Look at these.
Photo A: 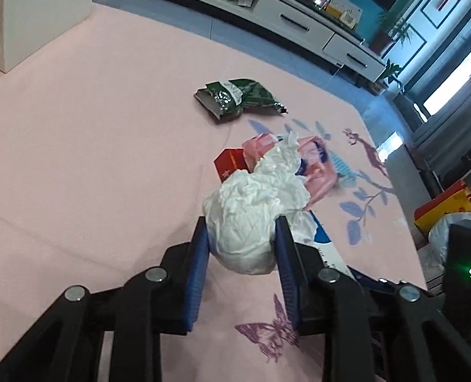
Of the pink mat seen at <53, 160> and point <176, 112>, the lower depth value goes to the pink mat seen at <53, 160>.
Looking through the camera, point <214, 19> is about 149.4 cm away.
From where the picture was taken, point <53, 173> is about 18.3 cm away.
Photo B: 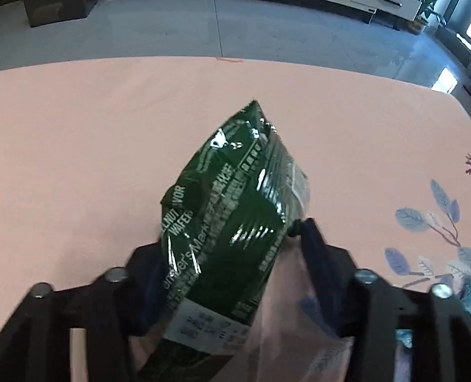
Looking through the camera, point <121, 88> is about 17.1 cm away.
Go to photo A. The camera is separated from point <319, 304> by 7.0 cm.
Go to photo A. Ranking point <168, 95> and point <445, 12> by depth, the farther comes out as point <445, 12>.
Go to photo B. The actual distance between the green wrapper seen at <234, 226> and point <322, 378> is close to 8.7 cm.
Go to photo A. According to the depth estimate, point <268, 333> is 19.7 cm from the camera.
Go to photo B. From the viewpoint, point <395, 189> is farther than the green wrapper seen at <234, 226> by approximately 6.8 cm.
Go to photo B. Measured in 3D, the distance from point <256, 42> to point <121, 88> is 100.1 cm.
